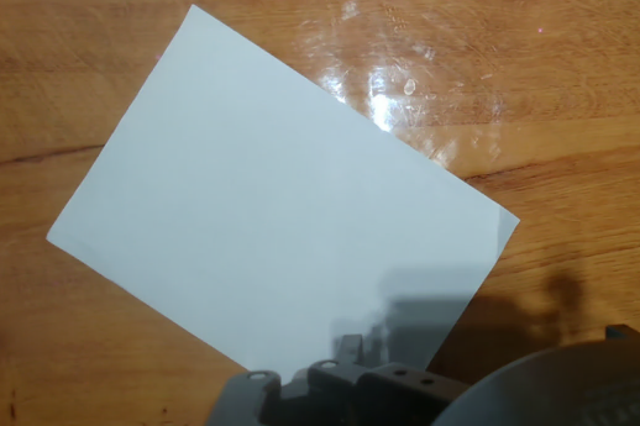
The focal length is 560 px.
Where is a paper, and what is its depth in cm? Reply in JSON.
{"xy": [269, 220], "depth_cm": 42.8}
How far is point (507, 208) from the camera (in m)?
0.427
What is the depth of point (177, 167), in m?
0.427
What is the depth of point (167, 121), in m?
0.426
